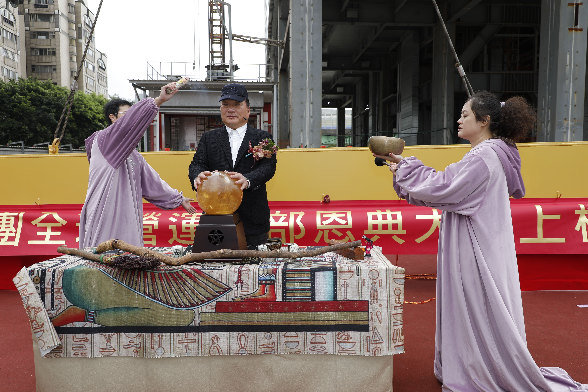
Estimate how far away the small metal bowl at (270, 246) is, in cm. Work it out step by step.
Endpoints: (262, 244), (282, 243)
Real span ≈ 11.4 cm
Span in the image = √((282 − 262)² + (244 − 243)²) = 20 px
Focal length ≈ 370 px
Depth = focal length × real span / span in the image = 370 × 11.4 / 20 = 210.9 cm
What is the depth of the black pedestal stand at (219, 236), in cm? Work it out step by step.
Endpoints: (192, 246), (247, 245)
Real span ≈ 28.3 cm
Span in the image = √((247 − 192)² + (246 − 245)²) = 55 px
Depth = focal length × real span / span in the image = 370 × 28.3 / 55 = 190.4 cm
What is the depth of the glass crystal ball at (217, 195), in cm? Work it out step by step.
Endpoints: (196, 192), (242, 192)
Real span ≈ 24.0 cm
Span in the image = 242 − 196 = 46 px
Depth = focal length × real span / span in the image = 370 × 24.0 / 46 = 193.0 cm
